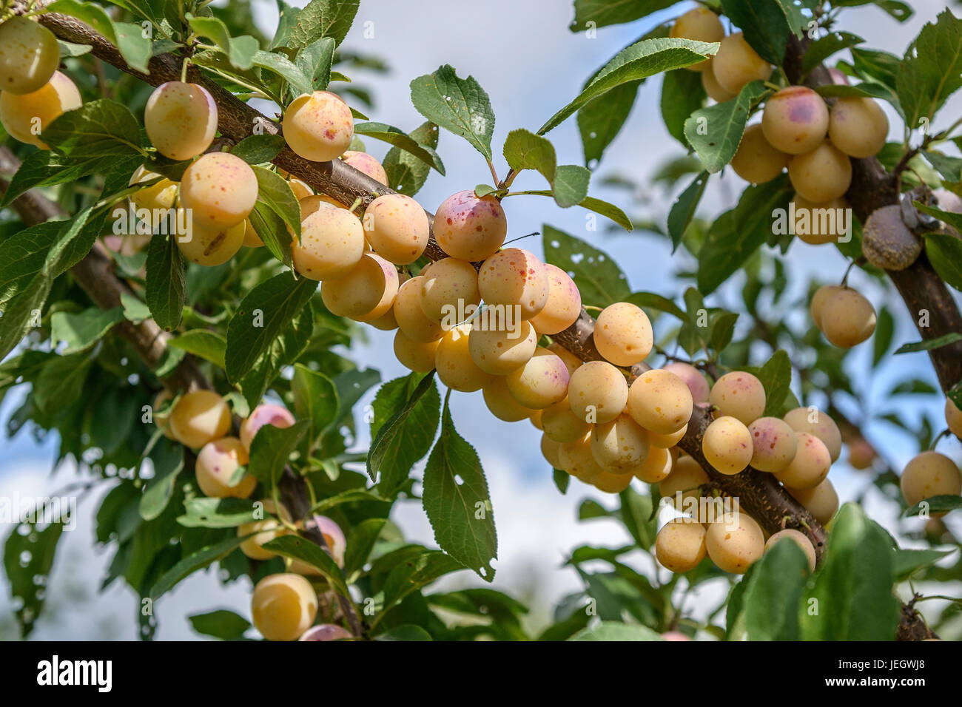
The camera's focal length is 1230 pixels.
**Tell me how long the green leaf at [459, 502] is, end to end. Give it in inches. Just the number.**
2.6

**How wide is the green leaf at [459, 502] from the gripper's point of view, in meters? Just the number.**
0.024

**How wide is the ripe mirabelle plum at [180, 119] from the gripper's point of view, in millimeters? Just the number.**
23

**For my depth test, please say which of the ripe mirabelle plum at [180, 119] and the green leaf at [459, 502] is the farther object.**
green leaf

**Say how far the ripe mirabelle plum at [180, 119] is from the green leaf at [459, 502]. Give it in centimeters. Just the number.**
17.0

